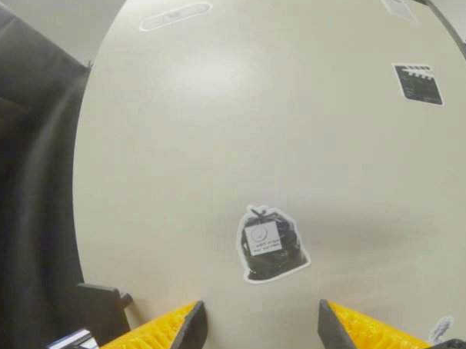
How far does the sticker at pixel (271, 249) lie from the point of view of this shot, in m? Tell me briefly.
The distance between the lens and the sticker at pixel (271, 249) is 0.148 metres.
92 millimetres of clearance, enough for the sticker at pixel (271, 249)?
Yes.
